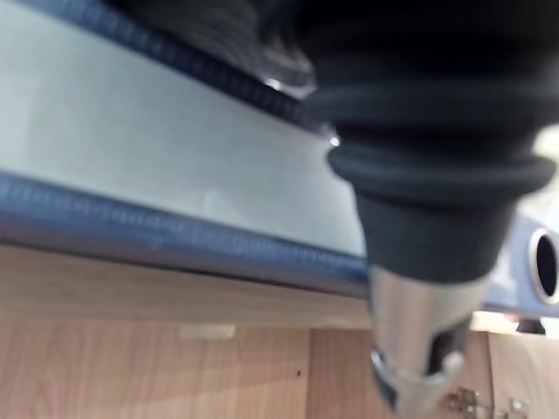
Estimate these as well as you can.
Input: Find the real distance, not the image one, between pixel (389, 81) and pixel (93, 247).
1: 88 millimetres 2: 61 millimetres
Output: 2
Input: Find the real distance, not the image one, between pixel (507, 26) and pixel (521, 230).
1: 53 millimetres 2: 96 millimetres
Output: 2
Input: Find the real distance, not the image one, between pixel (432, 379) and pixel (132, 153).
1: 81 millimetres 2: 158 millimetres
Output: 1
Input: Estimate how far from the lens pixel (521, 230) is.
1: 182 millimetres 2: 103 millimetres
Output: 2
